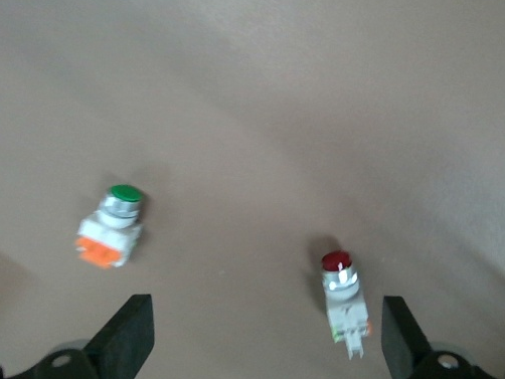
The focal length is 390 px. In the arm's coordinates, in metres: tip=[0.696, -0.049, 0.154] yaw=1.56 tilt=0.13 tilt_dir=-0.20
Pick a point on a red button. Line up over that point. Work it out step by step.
Red button: at (342, 299)
Going straight down, the gripper lands at: (284, 203)
Offset right in the image ≈ 0.046 m
Offset up in the image ≈ -0.072 m
Image right, in the arm's axes = (cos(yaw), sin(yaw)) = (cos(1.56), sin(1.56)) = (0.011, 1.000)
Image up, in the arm's axes = (-sin(yaw), cos(yaw)) = (-1.000, 0.011)
Move = offset right * image right + offset up * image up = 0.046 * (0.011, 1.000) + (-0.072) * (-1.000, 0.011) = (0.073, 0.045) m
New position = tip + move = (0.696, -0.049) + (0.073, 0.045) = (0.769, -0.004) m
Distance to move = sqrt(0.073^2 + 0.045^2) = 0.086 m
Already lined up (within 0.02 m)? 0.086 >= 0.02, so no
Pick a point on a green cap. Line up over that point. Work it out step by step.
Green cap: at (126, 193)
Going straight down, the gripper lands at: (284, 203)
Offset right in the image ≈ -0.125 m
Offset up in the image ≈ 0.013 m
Image right, in the arm's axes = (cos(yaw), sin(yaw)) = (cos(1.56), sin(1.56)) = (0.011, 1.000)
Image up, in the arm's axes = (-sin(yaw), cos(yaw)) = (-1.000, 0.011)
Move = offset right * image right + offset up * image up = -0.125 * (0.011, 1.000) + 0.013 * (-1.000, 0.011) = (-0.014, -0.125) m
New position = tip + move = (0.696, -0.049) + (-0.014, -0.125) = (0.682, -0.174) m
Distance to move = sqrt((-0.014)^2 + (-0.125)^2) = 0.126 m
Already lined up (within 0.02 m)? 0.126 >= 0.02, so no
